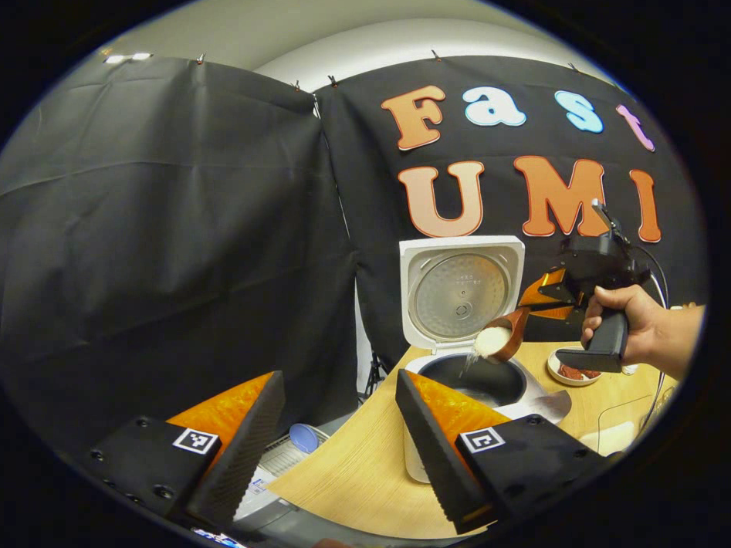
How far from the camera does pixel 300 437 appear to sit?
970 millimetres

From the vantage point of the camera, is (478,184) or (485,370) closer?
(485,370)

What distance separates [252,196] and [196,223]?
0.694ft

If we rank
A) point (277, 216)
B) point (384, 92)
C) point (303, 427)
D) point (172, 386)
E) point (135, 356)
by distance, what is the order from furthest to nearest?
point (303, 427) > point (384, 92) > point (277, 216) > point (172, 386) > point (135, 356)

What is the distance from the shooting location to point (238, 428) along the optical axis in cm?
7.3

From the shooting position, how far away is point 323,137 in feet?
3.317

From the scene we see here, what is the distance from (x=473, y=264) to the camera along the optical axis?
1.322 feet

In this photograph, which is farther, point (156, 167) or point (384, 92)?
point (384, 92)

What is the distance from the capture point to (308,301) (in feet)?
2.835

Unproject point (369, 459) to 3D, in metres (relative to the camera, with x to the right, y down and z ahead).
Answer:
(0.020, 0.379, 0.327)

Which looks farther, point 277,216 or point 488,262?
point 277,216

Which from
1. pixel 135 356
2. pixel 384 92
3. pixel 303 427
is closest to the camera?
pixel 135 356

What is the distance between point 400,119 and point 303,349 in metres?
1.121

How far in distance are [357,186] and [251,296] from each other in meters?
0.711

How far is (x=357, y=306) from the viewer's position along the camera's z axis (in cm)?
116.2

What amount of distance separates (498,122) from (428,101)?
30.6 centimetres

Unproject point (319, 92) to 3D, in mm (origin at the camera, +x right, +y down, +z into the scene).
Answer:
(-210, -1107, 964)

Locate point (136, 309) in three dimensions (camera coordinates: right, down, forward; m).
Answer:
(-0.466, 0.083, 0.339)

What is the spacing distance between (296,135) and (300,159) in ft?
0.454

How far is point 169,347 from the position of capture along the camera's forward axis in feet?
1.356

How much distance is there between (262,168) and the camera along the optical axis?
671 millimetres

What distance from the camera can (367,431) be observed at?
410 mm

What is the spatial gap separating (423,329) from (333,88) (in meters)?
1.328
